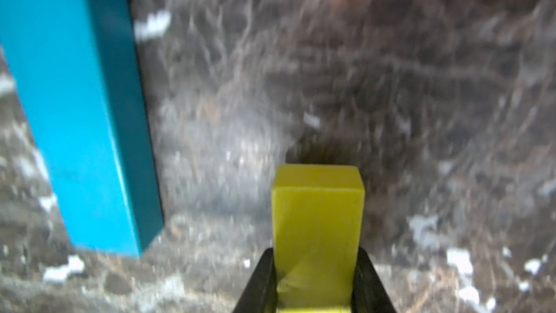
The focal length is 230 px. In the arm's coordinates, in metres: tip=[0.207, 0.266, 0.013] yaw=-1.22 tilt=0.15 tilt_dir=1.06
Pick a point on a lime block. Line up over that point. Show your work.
Lime block: pixel (317, 219)
Going straight down, the gripper lands at: (313, 254)
Error right in the image ~ 0.003 m
Error up in the image ~ 0.031 m
Image right, in the arm's axes = (cos(yaw), sin(yaw)) = (cos(-1.22), sin(-1.22)) = (0.344, -0.939)
Image up, in the arm's axes = (-sin(yaw), cos(yaw)) = (0.939, 0.344)
Move = error right * image right + error up * image up = 0.003 * (0.344, -0.939) + 0.031 * (0.939, 0.344) = (0.030, 0.008) m
Target = tip + move = (0.207, 0.266) + (0.030, 0.008) = (0.237, 0.274) m
Length of the move = sqrt(0.030**2 + 0.008**2) = 0.031 m
Lined up before the move (within 0.02 m)? 0.031 >= 0.02, so no
